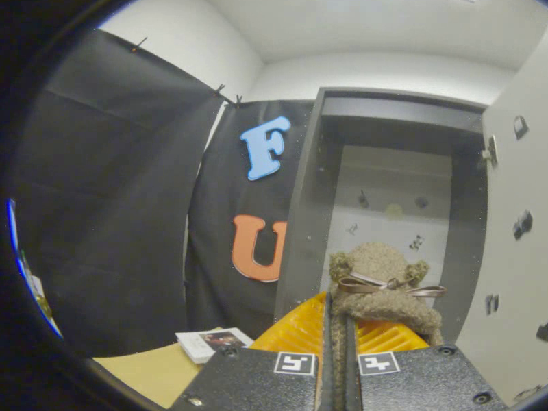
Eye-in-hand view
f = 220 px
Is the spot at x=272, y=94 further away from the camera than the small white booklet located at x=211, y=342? yes
